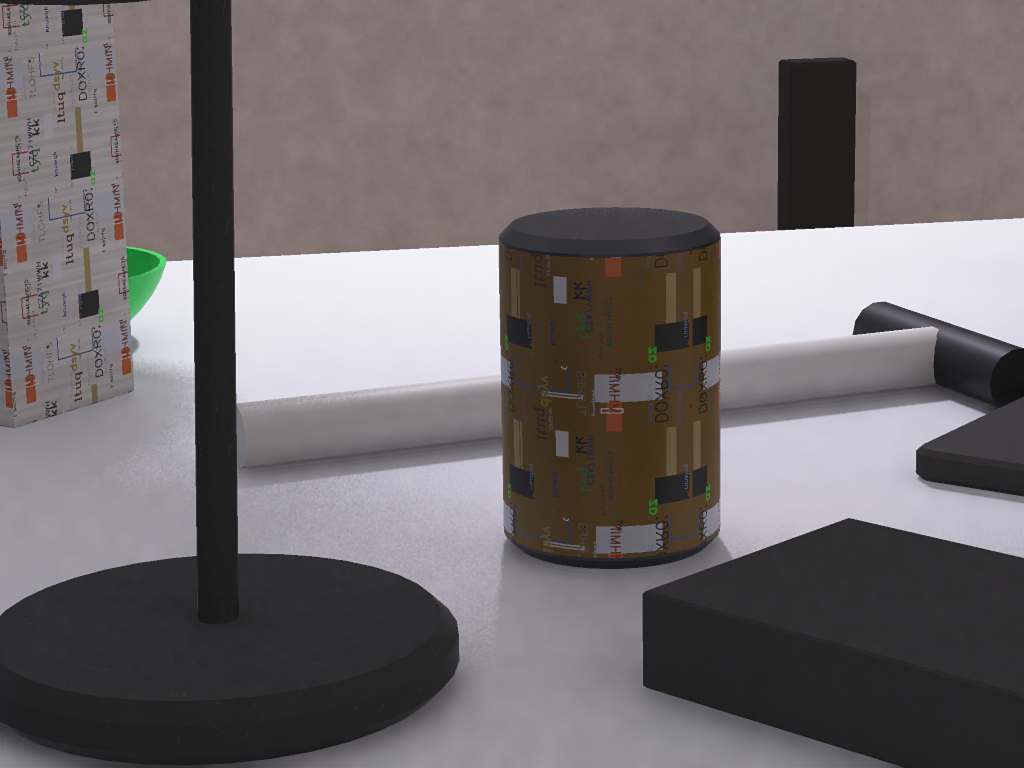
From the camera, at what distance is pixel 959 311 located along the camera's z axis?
118.9 cm

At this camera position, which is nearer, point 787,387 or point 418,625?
point 418,625

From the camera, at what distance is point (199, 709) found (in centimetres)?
63.0

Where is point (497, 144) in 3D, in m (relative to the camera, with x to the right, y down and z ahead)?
(-0.025, -0.414, 4.162)

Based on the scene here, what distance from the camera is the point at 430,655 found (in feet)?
2.20

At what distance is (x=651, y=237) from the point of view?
772 millimetres

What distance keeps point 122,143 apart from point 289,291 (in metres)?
2.92

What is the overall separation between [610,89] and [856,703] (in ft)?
11.72

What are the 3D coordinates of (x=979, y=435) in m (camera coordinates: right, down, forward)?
(0.176, 0.019, 0.907)

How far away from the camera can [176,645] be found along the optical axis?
0.67m

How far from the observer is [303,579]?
28.76 inches

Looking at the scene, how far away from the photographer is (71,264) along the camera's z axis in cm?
101.0

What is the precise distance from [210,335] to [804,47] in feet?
11.71

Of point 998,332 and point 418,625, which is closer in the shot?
point 418,625

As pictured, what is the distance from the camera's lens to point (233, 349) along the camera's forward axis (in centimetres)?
69.6

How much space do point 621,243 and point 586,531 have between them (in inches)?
3.77

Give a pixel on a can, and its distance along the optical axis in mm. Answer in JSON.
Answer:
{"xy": [610, 385], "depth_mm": 775}

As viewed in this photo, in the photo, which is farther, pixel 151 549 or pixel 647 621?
pixel 151 549
